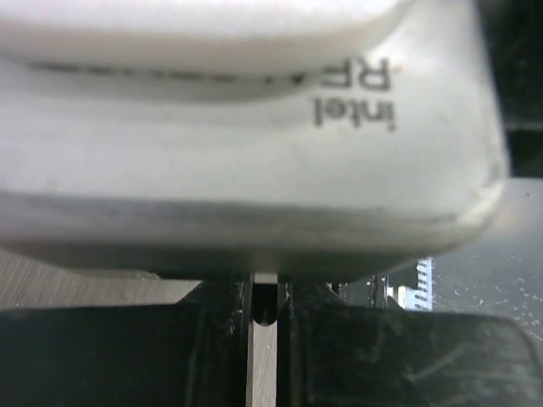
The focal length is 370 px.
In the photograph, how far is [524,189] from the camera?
0.611 m

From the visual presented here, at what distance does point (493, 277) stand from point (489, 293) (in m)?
0.028

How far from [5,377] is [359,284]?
0.414m

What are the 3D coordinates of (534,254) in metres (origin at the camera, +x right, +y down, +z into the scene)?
(0.395, 0.077, 0.554)

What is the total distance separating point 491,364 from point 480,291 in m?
0.523

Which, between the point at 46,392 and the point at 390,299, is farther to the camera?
the point at 390,299

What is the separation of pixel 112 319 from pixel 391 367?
25 millimetres

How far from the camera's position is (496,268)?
509mm

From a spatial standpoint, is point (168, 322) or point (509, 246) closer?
point (168, 322)

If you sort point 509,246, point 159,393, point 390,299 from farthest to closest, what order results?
point 509,246 → point 390,299 → point 159,393

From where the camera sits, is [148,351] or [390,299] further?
[390,299]

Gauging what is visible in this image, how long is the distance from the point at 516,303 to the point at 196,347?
0.580 metres

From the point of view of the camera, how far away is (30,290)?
0.978 ft

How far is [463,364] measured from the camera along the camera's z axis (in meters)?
0.032

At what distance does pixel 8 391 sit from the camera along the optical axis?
0.030m

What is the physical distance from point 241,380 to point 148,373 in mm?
34

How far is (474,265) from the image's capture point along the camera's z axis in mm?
494

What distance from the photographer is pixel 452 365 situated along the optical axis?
3.2 cm

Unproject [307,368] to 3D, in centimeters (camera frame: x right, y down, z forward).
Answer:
(0.4, 1.9, 4.3)

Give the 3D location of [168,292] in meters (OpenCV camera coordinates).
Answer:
(-0.094, 0.081, 0.339)

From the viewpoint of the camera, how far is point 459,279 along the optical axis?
18.65 inches

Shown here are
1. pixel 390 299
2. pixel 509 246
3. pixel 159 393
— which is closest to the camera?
pixel 159 393

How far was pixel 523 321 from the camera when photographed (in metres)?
0.487
